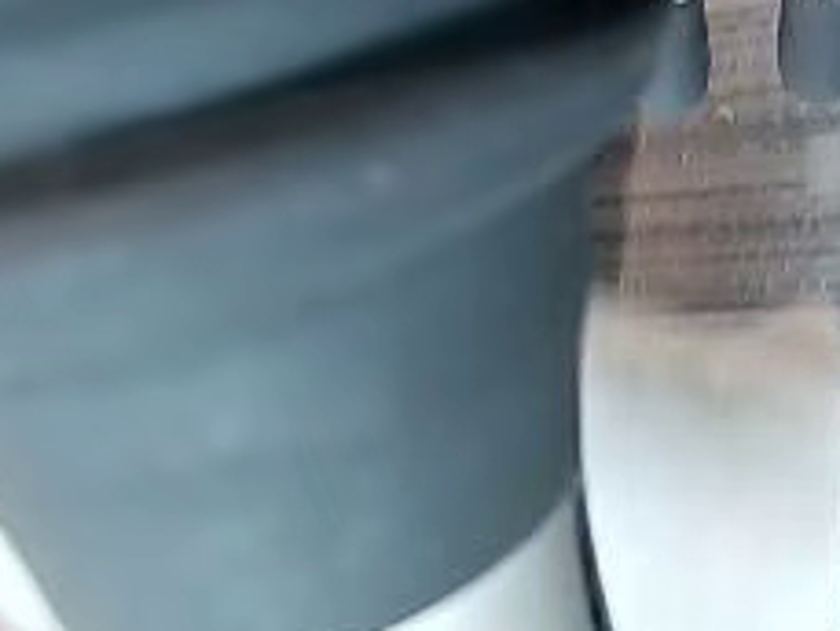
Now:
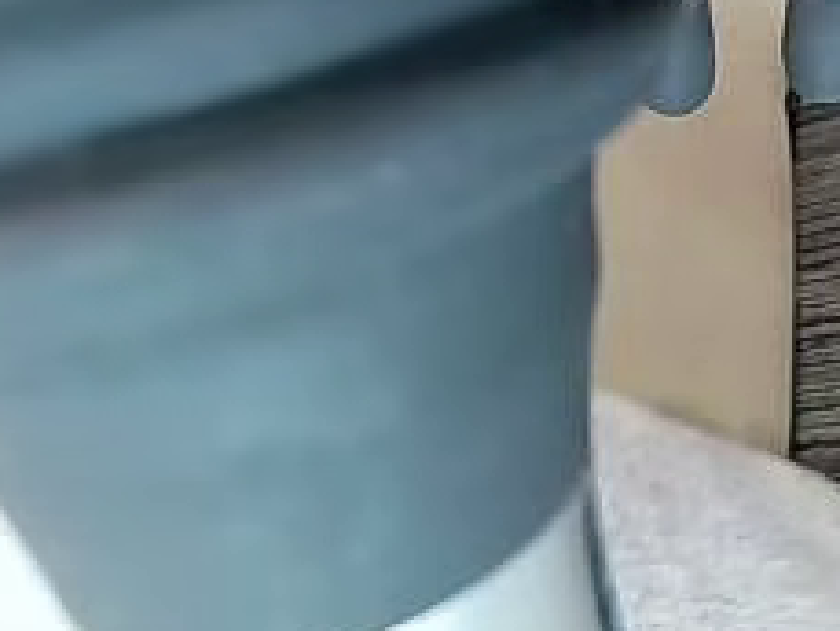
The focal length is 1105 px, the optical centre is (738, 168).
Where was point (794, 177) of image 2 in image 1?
out of view
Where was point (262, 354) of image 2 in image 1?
on the gripper
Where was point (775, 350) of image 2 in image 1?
hidden
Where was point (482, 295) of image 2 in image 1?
on the gripper
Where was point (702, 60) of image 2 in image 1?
on the gripper
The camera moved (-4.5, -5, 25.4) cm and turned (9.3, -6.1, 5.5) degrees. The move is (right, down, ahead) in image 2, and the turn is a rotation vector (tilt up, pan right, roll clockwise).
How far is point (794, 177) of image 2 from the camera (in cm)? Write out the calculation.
Match in image 1: out of view, so can't triangulate
Estimated depth ~ 48.7 cm
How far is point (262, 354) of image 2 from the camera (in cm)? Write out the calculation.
Match in image 1: it moves with the camera, so can't triangulate
Estimated depth ~ 5.3 cm
